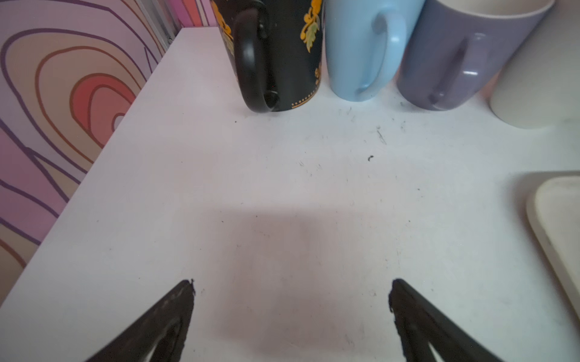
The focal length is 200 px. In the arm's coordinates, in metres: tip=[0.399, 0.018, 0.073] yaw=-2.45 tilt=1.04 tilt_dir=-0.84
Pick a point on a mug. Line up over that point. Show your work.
Mug: pixel (270, 30)
Spot straight below the gripper: (295, 302)
Error right in the picture ≈ -0.012 m
Error up in the picture ≈ 0.174 m
Picture right, in the arm's axes = (cos(yaw), sin(yaw)) = (cos(-2.45), sin(-2.45)) = (-0.770, -0.638)
Picture up, in the arm's axes = (-sin(yaw), cos(yaw)) = (0.638, -0.770)
Move = error right · picture right + error up · picture up = -0.012 · (-0.770, -0.638) + 0.174 · (0.638, -0.770) = (0.120, -0.126) m
Target = tip + move = (0.399, 0.018) + (0.120, -0.126) = (0.519, -0.108) m
Length of the move = √(0.120² + (-0.126)²) = 0.174 m
Lined up to begin with (within 0.02 m)? 0.174 ≥ 0.02, so no
